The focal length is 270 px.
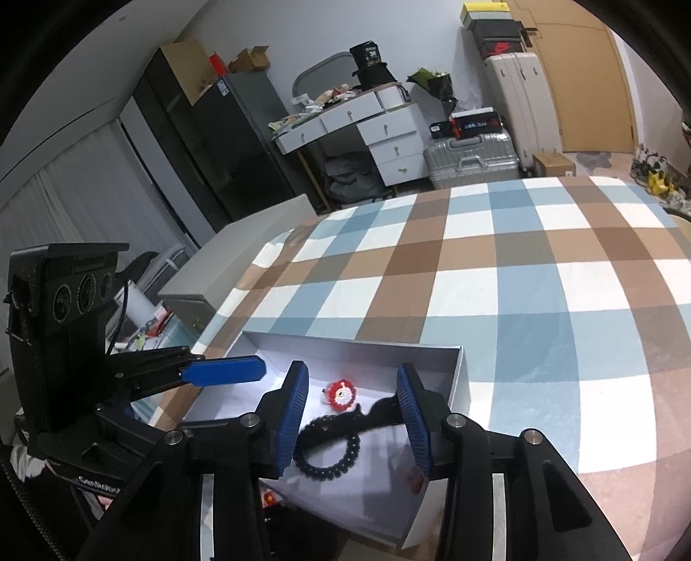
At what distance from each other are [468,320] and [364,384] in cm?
9.8

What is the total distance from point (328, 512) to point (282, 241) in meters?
0.473

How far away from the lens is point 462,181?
1145mm

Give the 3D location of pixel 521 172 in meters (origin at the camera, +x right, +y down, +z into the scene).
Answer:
(0.929, -0.705, 1.130)

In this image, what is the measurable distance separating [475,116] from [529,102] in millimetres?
371

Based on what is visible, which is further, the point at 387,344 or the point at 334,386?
the point at 334,386

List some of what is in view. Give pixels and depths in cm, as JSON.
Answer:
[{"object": "red-white charm", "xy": [341, 393], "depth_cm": 18.7}]

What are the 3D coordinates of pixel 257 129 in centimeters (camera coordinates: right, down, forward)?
(-68.2, -122.1, 153.5)

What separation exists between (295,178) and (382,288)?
6.128 feet

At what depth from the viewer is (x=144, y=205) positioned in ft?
7.812

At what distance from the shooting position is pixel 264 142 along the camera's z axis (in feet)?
5.246

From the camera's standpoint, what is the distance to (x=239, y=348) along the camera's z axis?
0.212 metres

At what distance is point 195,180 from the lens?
212.9cm

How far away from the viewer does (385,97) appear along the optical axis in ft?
3.866

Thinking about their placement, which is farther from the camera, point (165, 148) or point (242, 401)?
point (165, 148)

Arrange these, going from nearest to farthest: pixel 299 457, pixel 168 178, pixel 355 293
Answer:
1. pixel 299 457
2. pixel 355 293
3. pixel 168 178

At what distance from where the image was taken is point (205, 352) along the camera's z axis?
34.8 cm

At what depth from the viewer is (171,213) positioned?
249.9 cm
